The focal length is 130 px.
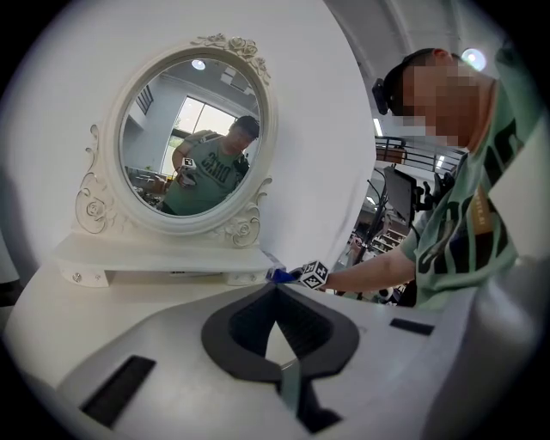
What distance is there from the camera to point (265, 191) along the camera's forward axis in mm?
505

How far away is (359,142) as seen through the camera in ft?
2.935

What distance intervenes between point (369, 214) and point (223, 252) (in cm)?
570.3

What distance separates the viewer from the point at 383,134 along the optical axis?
3.357m

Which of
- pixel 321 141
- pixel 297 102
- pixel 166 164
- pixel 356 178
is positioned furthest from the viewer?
pixel 356 178

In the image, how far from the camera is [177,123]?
0.280 meters

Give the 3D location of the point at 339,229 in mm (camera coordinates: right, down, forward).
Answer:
(618, 88, 1159)

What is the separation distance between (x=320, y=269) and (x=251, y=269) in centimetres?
24.6

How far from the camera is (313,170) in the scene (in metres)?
0.645

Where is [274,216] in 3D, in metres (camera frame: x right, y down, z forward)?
(-0.002, -0.013, 0.589)

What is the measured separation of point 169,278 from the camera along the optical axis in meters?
0.336

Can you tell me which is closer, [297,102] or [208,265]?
[208,265]

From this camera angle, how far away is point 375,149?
48.20 inches

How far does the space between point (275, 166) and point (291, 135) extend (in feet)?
0.519

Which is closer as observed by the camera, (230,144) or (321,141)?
(230,144)

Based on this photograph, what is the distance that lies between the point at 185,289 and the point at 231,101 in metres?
0.640

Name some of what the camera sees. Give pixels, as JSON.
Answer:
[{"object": "cloth", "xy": [277, 274]}, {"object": "tabletop", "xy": [86, 300]}]

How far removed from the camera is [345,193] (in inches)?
38.43
